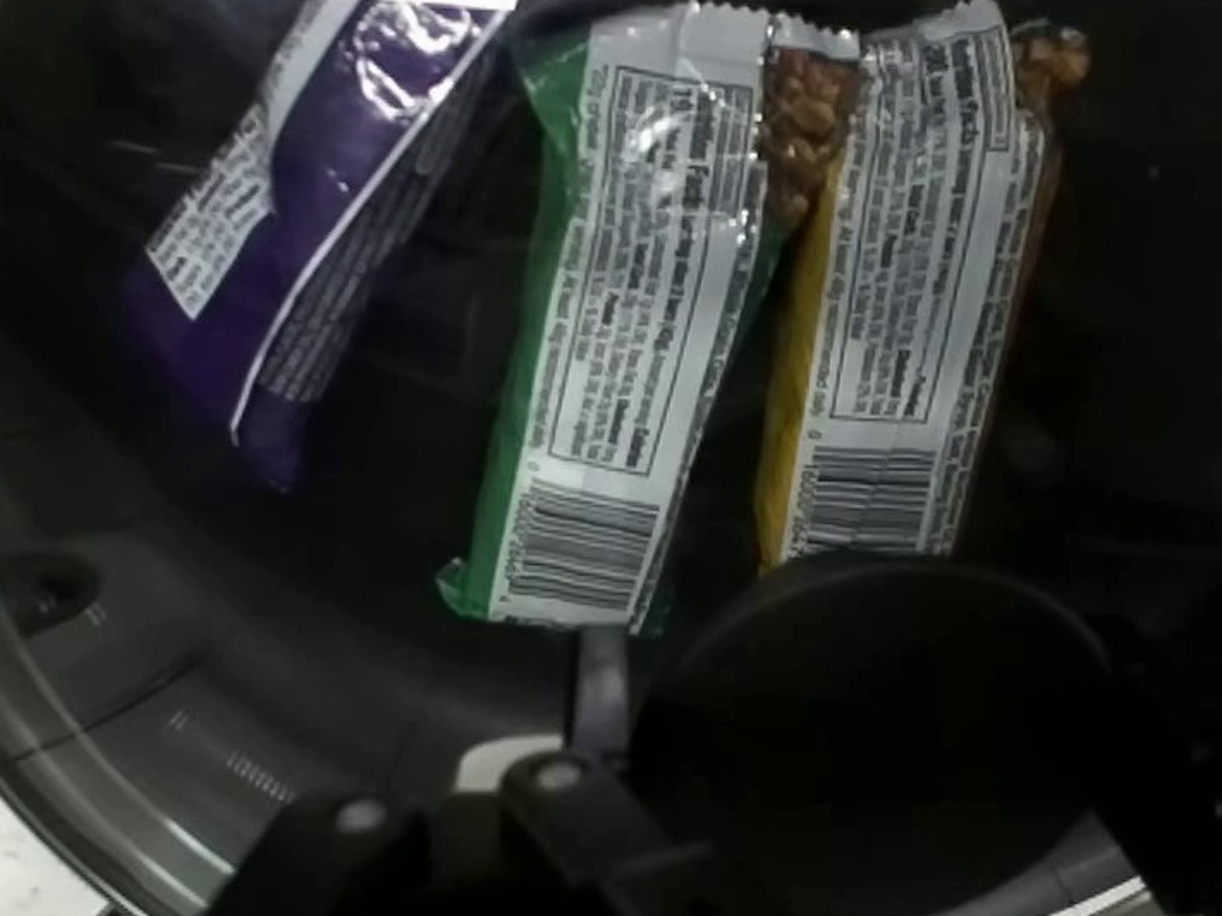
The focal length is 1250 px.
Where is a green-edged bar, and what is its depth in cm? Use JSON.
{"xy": [619, 315], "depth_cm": 21.4}
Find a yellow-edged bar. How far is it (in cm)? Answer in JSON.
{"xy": [908, 298], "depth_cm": 22.0}
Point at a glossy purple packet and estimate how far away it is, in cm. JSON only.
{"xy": [284, 244], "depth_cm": 19.9}
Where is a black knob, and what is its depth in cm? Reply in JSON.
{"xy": [868, 727], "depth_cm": 14.7}
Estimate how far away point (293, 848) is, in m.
0.110
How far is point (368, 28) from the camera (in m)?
0.182
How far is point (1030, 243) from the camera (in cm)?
21.8
